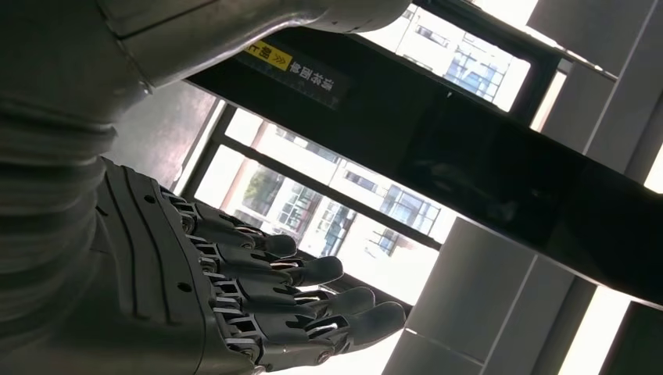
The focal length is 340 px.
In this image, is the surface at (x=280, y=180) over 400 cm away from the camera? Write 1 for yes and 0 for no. 0
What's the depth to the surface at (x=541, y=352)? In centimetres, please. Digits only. 257.4
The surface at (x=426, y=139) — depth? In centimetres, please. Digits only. 43.9
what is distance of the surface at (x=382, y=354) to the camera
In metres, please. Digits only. 2.857
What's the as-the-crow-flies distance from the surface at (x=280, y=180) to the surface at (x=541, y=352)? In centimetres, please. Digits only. 252.3
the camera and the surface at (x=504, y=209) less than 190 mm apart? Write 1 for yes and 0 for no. 0
